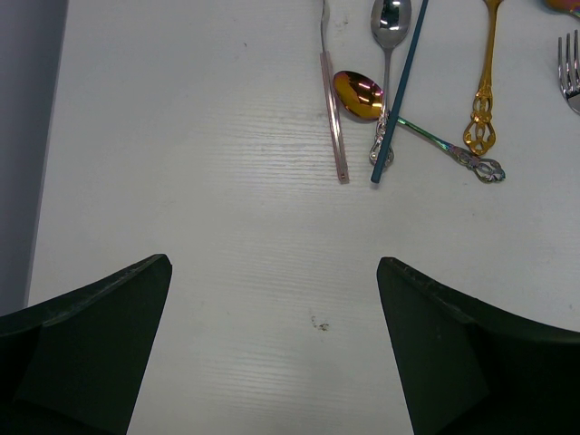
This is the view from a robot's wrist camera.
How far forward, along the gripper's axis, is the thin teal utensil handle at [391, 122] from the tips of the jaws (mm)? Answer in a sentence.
The along-axis distance from the fingertips to the thin teal utensil handle at [391, 122] works out to 174 mm.

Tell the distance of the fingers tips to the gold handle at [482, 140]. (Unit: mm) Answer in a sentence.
The gap from the gripper tips to the gold handle at [482, 140] is around 239 mm.

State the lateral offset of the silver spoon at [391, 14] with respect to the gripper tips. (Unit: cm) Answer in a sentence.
For the fingers to line up with the silver spoon at [391, 14], the hand should shift 9.4 cm right.

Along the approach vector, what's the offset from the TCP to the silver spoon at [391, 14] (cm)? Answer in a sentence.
To be level with the silver spoon at [391, 14], the gripper must still advance 24.7 cm.

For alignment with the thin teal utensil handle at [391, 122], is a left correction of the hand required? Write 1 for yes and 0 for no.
0

